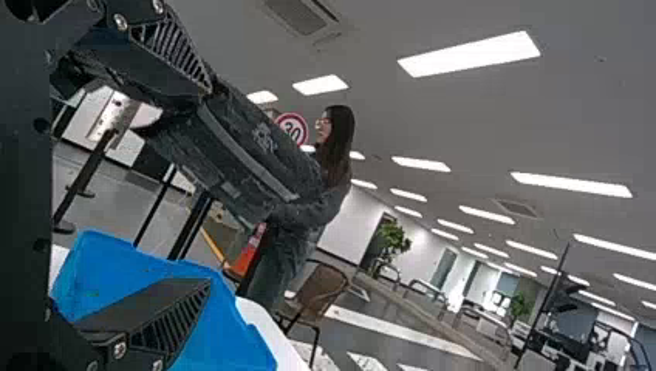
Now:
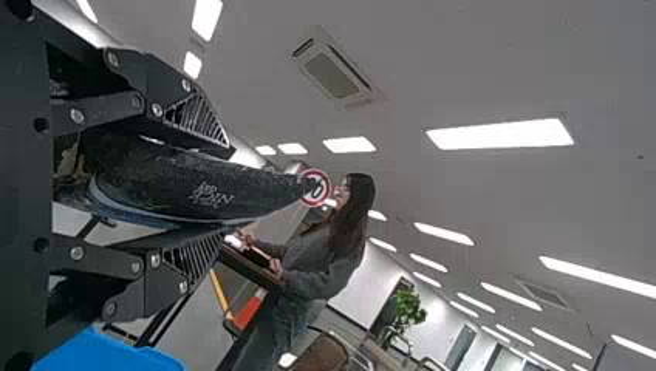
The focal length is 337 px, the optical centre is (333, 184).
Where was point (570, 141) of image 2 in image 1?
[536, 53]
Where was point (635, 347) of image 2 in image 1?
[592, 242]
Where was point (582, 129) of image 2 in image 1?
[547, 37]
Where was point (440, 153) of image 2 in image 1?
[412, 82]
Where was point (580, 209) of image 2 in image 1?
[547, 121]
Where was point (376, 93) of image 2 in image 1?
[345, 25]
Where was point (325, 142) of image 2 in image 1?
[295, 86]
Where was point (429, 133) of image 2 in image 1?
[401, 62]
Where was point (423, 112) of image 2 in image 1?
[392, 40]
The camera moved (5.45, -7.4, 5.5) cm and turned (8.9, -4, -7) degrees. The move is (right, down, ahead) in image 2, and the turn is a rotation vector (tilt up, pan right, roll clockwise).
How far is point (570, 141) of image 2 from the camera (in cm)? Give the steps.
Match in image 1: (536, 53)
Lens distortion: small
Corrected for the turn = (536, 53) rotated by (-8.9, 4, 7) degrees = (572, 132)
Parallax in y = 132 - 141 = -9 px, too small to triangulate
Estimated depth ≈ 227.7 cm
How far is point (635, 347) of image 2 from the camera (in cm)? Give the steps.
Match in image 1: (592, 242)
Lens distortion: small
Corrected for the turn = (592, 242) rotated by (-8.9, 4, 7) degrees = (632, 340)
Parallax in y = 340 - 347 = -7 px, too small to triangulate
Estimated depth ≈ 508.6 cm
